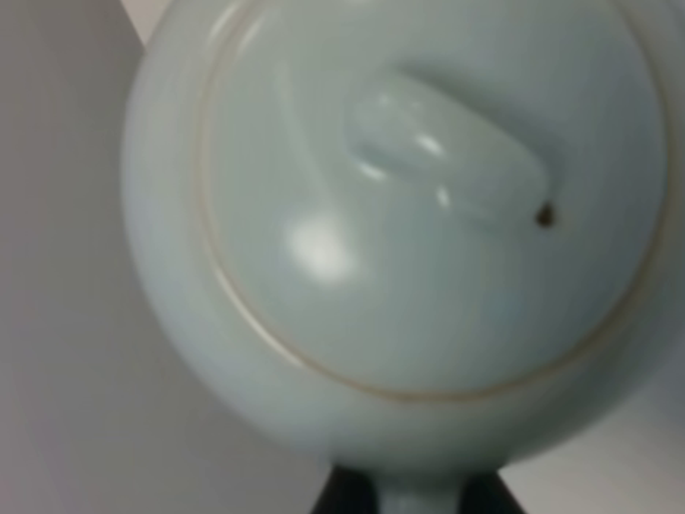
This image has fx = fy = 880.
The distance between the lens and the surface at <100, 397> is 38 centimeters.
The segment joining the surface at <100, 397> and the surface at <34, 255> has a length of 7 centimeters.
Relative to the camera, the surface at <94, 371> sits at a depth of 38 centimeters.
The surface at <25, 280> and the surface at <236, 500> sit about 13 centimeters from each other.
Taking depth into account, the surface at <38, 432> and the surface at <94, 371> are 3 centimeters apart.
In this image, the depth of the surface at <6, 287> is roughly 37 centimeters.
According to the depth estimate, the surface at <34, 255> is 38 centimeters from the camera.
